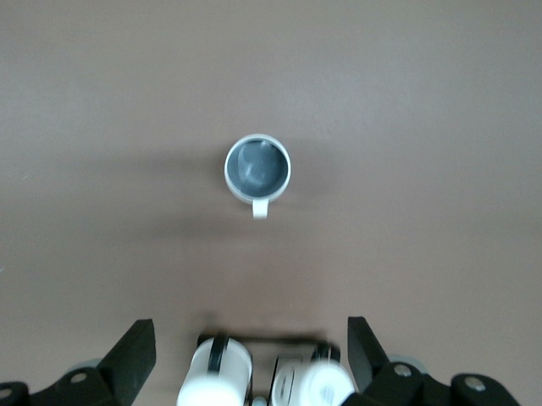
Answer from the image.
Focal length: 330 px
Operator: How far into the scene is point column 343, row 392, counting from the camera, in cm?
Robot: 43.4cm from the camera.
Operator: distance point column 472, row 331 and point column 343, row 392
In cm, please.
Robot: I get 27.7cm.
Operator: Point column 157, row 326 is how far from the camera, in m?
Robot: Point column 157, row 326 sits about 0.569m away.
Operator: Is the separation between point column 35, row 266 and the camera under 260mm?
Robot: No.
